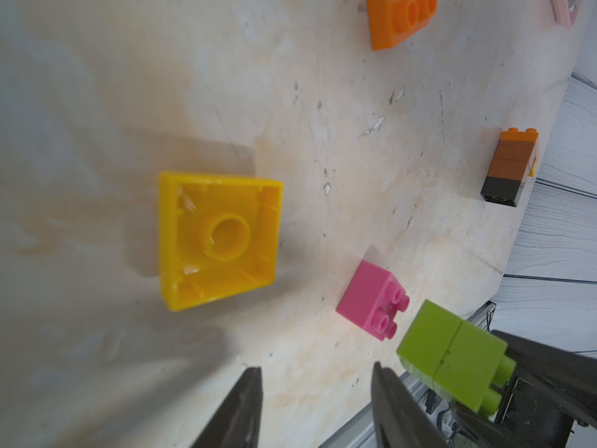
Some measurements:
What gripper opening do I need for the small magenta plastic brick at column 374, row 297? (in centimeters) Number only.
2.9

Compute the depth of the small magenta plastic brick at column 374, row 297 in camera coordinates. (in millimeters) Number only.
138

